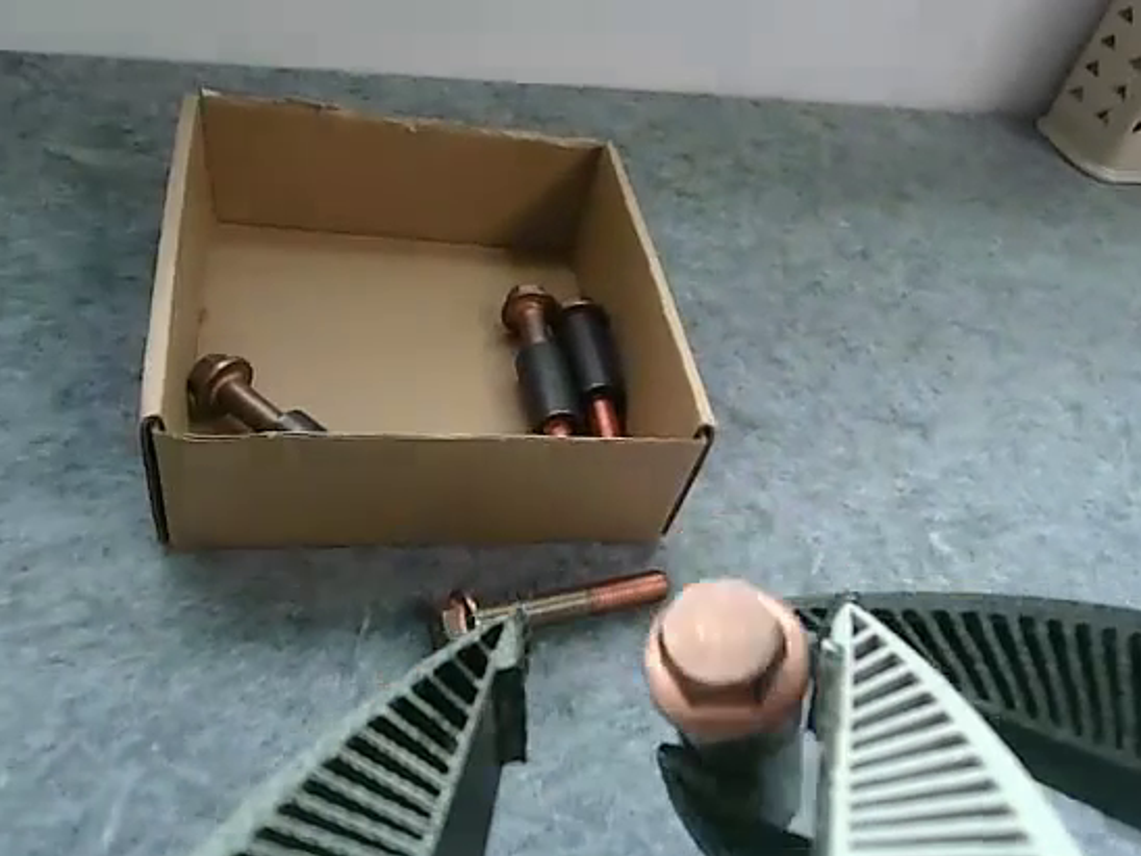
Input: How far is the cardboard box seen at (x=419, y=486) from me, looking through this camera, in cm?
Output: 25.9 cm.
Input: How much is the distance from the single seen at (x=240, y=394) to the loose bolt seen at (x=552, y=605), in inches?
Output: 4.4 in.
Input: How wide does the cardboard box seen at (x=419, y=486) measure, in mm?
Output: 152 mm.
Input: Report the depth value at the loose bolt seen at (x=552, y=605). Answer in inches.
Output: 10.6 in.
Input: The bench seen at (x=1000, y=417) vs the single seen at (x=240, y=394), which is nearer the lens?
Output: The single.
